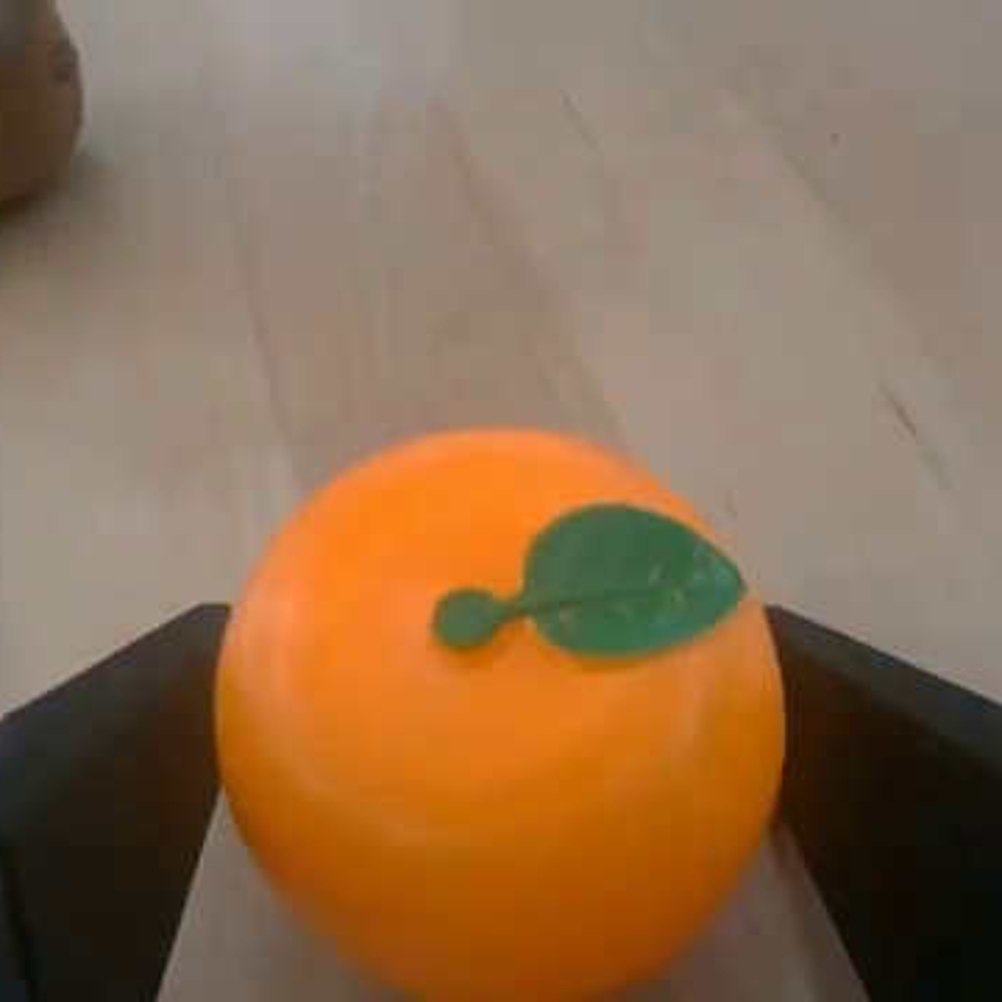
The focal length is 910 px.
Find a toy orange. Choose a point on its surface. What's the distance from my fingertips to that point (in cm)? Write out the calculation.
Where the fingertips would meet: pixel (510, 644), depth: about 10.9 cm
Toy orange: pixel (494, 708), depth: about 6.7 cm
Ahead = object depth - fingertip depth = 6.7 - 10.9 = -4.2 cm
Right of the fingertips: about -0.5 cm
Down from the fingertips: about -0.2 cm
Total distance = sqrt(ahead^2 + right^2 + down^2) = sqrt((-4.2)^2 + (-0.5)^2 + (-0.2)^2) = 4.2 cm
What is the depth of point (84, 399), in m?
0.15
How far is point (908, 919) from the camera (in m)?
0.08
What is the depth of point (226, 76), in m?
0.19
